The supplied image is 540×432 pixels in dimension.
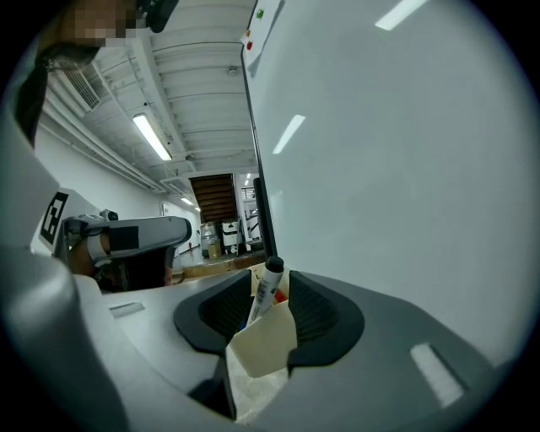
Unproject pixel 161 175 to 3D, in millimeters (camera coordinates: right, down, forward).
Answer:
(-2921, -1018, 2734)

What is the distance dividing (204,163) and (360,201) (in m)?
3.596

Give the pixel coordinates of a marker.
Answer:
(268,287)

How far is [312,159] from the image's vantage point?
111mm

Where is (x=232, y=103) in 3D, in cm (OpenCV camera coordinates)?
(-56.7, -165.7, 151.3)

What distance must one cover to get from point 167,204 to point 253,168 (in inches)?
131.50

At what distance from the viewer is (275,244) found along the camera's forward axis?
23.2 centimetres

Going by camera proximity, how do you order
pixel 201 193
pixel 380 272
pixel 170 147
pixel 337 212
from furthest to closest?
pixel 201 193 > pixel 170 147 > pixel 337 212 > pixel 380 272

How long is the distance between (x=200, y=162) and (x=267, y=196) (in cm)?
339.7

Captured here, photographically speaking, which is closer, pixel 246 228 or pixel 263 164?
pixel 263 164

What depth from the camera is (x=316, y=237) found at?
0.124 metres

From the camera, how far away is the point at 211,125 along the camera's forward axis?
185.0 centimetres

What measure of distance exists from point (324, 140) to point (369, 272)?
10.6 cm

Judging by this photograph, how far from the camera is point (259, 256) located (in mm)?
3035

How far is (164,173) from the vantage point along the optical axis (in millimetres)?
2746

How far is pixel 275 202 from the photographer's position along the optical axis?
0.682 feet

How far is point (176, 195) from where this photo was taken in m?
3.816
